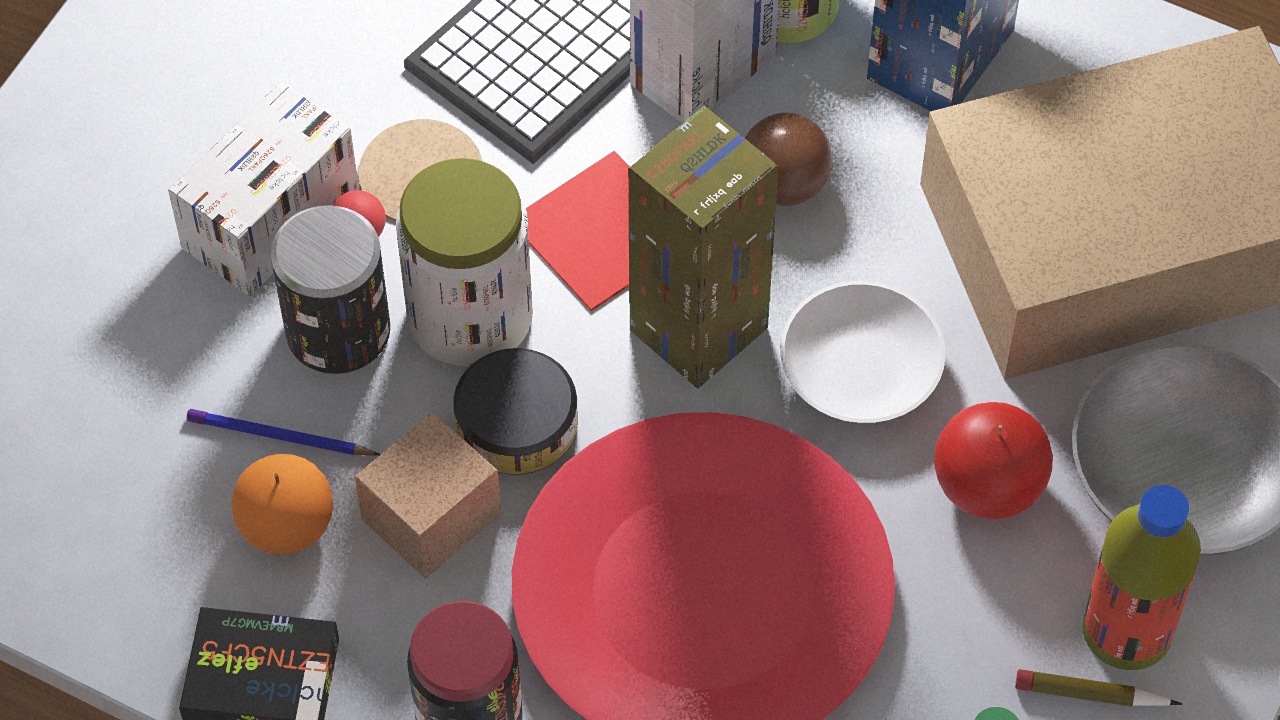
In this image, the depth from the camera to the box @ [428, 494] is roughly 6.9 feet.
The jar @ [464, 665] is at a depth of 6.5 feet.
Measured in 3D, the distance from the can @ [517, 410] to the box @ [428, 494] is 0.3 feet.
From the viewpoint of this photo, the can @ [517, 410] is 7.1 feet away.
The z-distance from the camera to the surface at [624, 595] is 7.0 feet.
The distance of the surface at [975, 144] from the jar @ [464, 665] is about 1.7 feet.
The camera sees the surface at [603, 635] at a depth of 6.9 feet.
